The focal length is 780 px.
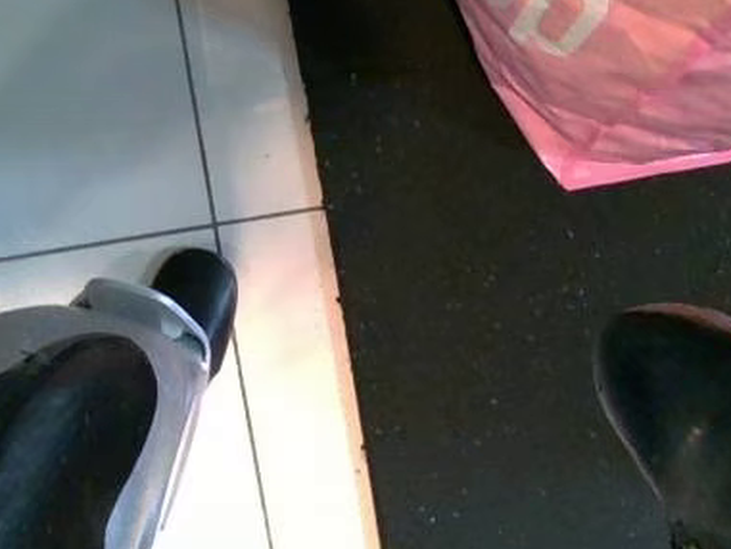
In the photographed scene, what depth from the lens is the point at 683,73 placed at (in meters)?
0.340

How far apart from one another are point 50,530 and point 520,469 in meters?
0.595

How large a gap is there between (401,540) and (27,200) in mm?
393

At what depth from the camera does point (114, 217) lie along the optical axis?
575 millimetres

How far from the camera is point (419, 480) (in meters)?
0.617

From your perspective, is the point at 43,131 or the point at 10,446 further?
the point at 43,131

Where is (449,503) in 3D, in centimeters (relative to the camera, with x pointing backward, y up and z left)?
(-62.1, -18.4, -6.7)

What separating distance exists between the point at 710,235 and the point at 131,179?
1.502ft

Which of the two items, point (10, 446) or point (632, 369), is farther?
point (632, 369)

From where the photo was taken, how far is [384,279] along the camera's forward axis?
60.8cm

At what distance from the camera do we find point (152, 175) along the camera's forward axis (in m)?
0.576

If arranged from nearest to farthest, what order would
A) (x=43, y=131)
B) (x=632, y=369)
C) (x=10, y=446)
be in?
(x=10, y=446), (x=632, y=369), (x=43, y=131)

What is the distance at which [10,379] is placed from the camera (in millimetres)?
78

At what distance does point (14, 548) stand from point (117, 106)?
552 mm

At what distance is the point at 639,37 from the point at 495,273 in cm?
30.0

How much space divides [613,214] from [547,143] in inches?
4.15

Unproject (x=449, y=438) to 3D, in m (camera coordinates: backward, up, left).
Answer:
(-0.619, -0.131, -0.066)

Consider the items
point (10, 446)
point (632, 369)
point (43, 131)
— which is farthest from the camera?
point (43, 131)

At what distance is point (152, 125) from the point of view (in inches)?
22.61

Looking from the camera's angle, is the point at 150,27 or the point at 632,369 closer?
the point at 632,369

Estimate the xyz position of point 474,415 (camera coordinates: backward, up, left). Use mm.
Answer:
(-621, -113, -86)

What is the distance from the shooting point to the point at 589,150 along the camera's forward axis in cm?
49.8

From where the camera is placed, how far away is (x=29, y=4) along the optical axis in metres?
0.553
